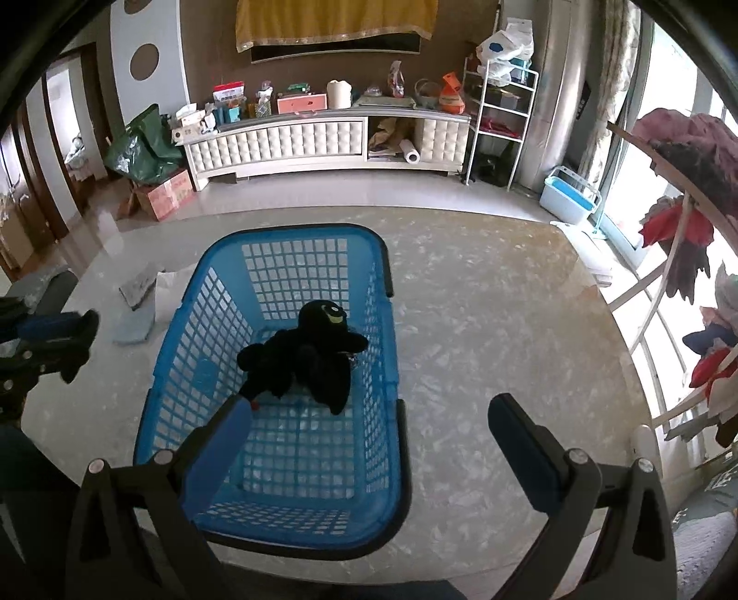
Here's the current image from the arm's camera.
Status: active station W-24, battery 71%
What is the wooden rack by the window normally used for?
It is normally used for hanging clothes, often so they can dry.
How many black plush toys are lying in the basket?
There is one black plush toy in the basket.
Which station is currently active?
The active station is W-24.
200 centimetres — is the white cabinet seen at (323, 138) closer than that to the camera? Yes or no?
yes
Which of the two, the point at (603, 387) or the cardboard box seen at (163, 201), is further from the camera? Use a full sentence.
As for the point at (603, 387) and the cardboard box seen at (163, 201), the farther away is the cardboard box seen at (163, 201).
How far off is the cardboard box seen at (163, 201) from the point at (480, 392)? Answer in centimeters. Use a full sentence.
The segment joining the point at (480, 392) and the cardboard box seen at (163, 201) has a length of 177.3 centimetres.
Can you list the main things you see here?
I can see a blue plastic basket with a black plush toy in it, a table, a long white sideboard, a white shelf rack, a green bag, a cardboard box and a rack of clothes.
